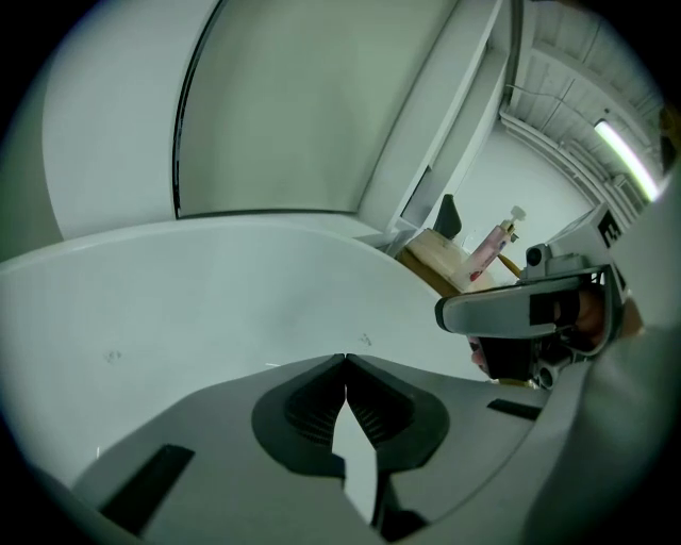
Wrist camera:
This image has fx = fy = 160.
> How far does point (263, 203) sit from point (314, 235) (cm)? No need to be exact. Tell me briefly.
~29 cm
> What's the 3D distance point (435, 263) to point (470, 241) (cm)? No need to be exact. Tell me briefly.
Roughly 247 cm in a straight line.
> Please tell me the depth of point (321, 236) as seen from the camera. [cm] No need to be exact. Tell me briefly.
About 34 cm.
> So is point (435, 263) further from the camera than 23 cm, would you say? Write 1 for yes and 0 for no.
1
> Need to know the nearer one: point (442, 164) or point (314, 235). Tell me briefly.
Point (314, 235), it seems.
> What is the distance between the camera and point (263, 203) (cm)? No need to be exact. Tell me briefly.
47 cm, roughly.
